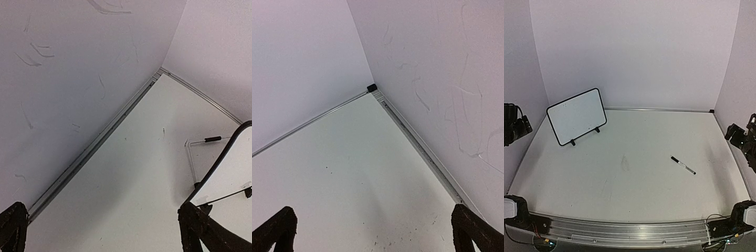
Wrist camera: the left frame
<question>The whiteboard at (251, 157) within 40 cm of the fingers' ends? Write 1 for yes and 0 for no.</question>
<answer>1</answer>
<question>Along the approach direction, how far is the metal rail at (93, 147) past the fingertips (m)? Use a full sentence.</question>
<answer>The forward distance from the fingertips along the approach axis to the metal rail at (93, 147) is 0.251 m.</answer>
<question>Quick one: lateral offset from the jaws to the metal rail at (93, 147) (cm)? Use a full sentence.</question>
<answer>Lining my fingers up with the metal rail at (93, 147) takes a sideways move of 2.4 cm to the left.</answer>
